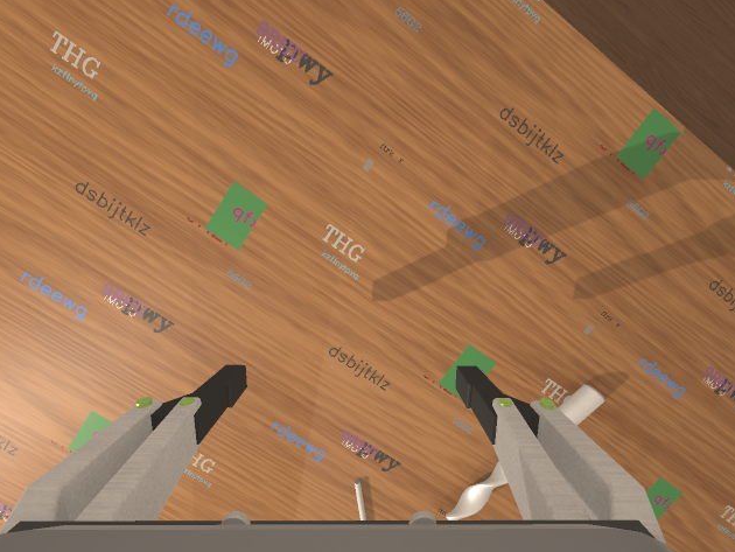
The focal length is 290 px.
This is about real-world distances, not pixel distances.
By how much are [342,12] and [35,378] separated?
276mm

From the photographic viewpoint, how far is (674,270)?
0.178 m

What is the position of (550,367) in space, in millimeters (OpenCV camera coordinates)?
(116, 58, 185)

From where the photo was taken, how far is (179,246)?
16.8cm

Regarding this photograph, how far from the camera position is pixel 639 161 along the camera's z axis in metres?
0.167

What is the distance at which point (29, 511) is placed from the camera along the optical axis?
0.064 m

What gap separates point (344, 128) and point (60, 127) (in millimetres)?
153

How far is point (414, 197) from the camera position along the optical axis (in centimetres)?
16.7

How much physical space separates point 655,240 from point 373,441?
0.698ft

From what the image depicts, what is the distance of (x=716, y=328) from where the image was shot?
18.4 cm

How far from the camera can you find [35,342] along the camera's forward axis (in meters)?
0.175

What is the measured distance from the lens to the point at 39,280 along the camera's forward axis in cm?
16.9

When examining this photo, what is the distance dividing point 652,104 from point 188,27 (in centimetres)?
25.5

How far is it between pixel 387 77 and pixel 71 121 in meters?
0.171

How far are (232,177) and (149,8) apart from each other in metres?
0.091

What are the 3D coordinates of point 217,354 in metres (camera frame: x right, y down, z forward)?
(-0.092, 0.048, 0.178)

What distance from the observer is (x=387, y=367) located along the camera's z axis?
0.182 metres

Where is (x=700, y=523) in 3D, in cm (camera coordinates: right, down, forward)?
(23.6, 17.6, 20.5)
